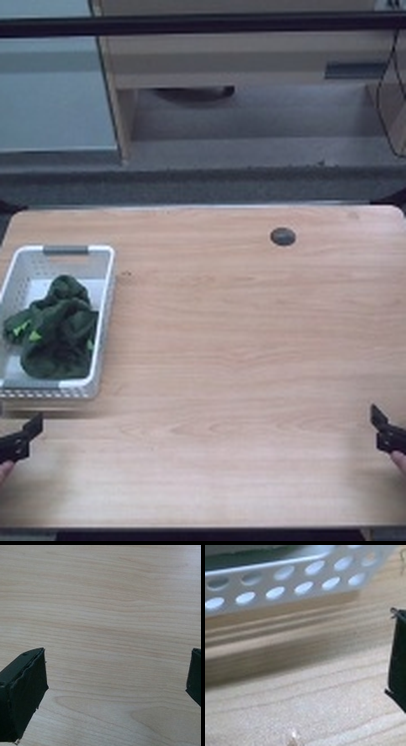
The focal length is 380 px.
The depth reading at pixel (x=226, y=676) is 159 millimeters.
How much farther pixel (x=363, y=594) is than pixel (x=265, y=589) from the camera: 44 millimeters.
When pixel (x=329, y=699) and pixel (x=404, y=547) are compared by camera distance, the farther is pixel (x=404, y=547).
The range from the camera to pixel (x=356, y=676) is 178 millimeters.
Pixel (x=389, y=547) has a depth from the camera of 170 millimeters.
